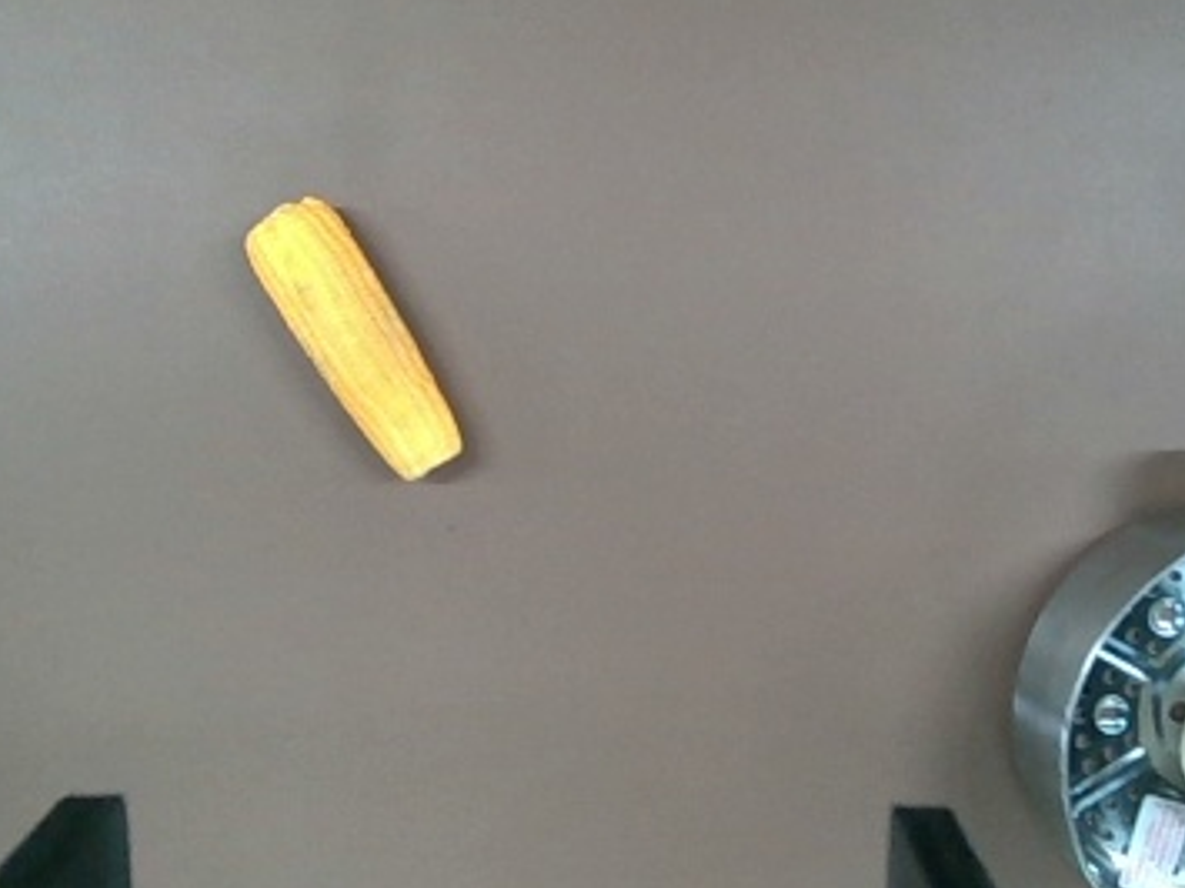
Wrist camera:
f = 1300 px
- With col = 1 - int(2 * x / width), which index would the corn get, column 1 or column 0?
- Column 1
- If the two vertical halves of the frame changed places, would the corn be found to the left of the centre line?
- No
